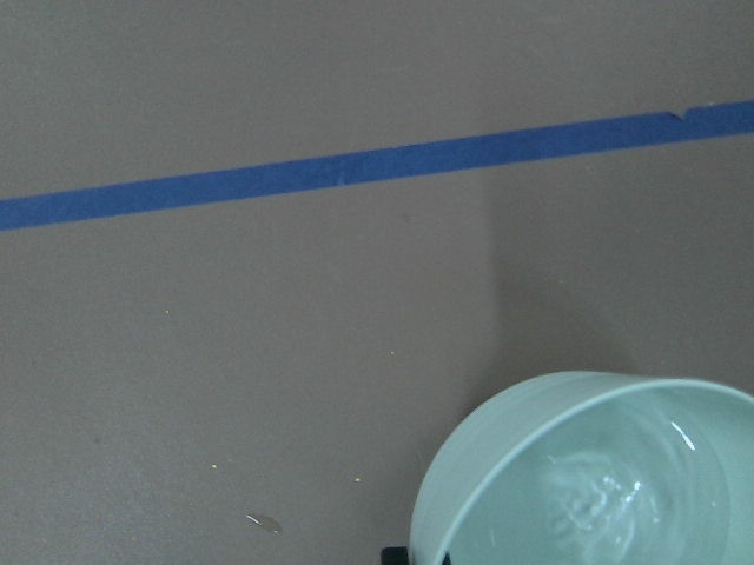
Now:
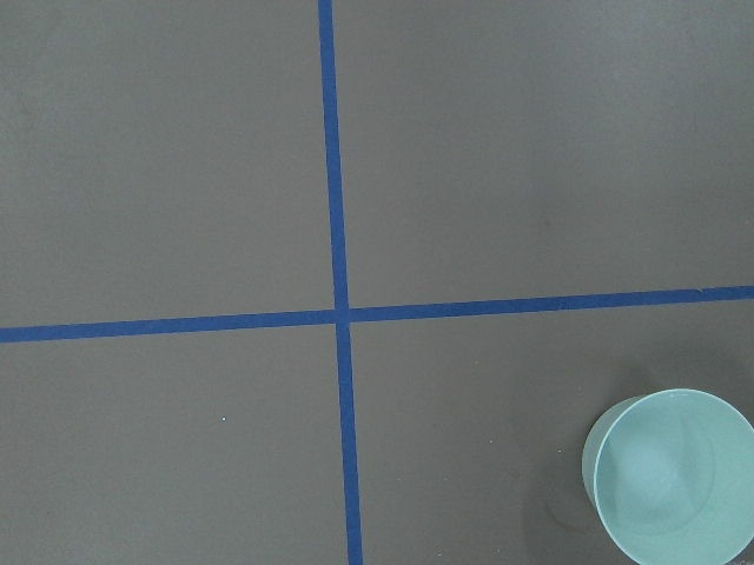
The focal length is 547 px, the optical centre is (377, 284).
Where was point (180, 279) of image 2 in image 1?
out of view
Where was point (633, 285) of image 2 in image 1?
[519, 122]
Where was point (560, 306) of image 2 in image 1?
[350, 184]
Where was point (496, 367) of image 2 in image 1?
[222, 323]
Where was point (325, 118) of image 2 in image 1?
out of view
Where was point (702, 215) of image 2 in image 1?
out of view
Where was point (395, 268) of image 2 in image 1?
out of view
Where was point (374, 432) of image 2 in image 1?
out of view
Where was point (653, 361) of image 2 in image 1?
[566, 292]
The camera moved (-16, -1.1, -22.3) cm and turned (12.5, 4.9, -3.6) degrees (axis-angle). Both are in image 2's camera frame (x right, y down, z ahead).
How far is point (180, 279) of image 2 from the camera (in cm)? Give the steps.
In image 1: out of view, so can't triangulate
Depth by eye ≈ 39.3 cm
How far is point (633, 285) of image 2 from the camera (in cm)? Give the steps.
In image 1: (519, 122)
Lens distortion: small
Without the rotation = (519, 122) rotated by (-12.5, -4.9, 3.6) degrees = (471, 255)
Disparity in x = 471 - 633 = -162 px
Pixels from centre = 471 - 377 = 94 px
Depth = (focal length · move right - pixels from centre · move ahead) / disparity = (547 · (-16) - 94 · (-22.3)) / (-162) = (-8752 - (-2096.2)) / (-162) = -6655.8 / (-162) = 41.1 cm
